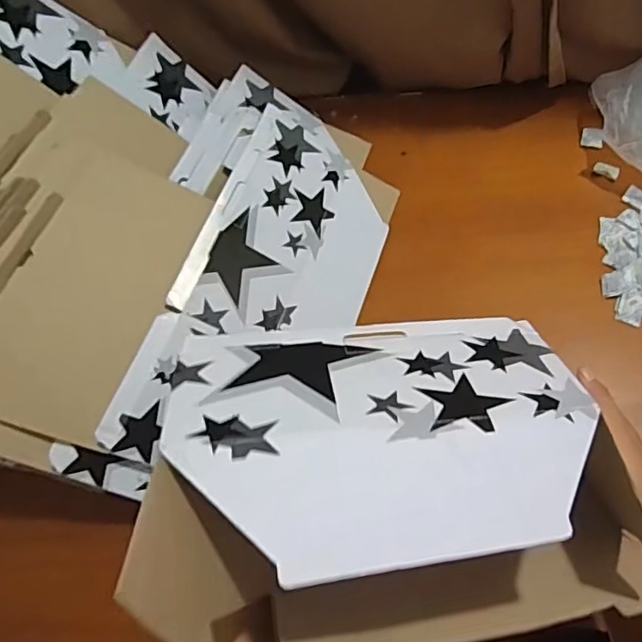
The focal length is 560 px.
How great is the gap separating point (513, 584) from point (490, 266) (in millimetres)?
394

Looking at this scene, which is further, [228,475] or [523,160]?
[523,160]

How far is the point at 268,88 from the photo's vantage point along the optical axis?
29.98 inches

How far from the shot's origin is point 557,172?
702 mm

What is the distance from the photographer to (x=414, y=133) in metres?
0.800

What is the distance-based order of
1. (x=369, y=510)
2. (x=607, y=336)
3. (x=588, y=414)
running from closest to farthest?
(x=369, y=510) < (x=588, y=414) < (x=607, y=336)

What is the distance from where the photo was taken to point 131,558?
275mm

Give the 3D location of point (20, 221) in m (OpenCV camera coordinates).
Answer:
(-0.271, -0.096, 0.593)

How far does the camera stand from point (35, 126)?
2.068 feet

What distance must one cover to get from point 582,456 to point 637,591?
0.391 ft

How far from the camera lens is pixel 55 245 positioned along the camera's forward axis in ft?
1.963

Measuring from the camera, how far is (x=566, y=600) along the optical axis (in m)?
0.362

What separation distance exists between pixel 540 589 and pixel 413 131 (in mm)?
637

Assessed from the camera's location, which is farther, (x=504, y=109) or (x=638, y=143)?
(x=504, y=109)

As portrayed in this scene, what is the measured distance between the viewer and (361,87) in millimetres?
866

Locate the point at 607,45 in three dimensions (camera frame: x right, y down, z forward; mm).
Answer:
(374, -361, 652)

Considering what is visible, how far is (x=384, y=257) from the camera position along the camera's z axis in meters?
0.707

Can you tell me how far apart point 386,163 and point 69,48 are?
38.7cm

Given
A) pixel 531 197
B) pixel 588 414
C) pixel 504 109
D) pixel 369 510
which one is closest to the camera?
pixel 369 510

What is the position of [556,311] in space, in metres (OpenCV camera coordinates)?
(0.286, -0.012, 0.627)

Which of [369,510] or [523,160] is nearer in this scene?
[369,510]

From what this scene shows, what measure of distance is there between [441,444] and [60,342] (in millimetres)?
413

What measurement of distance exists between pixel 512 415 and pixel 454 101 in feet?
2.029
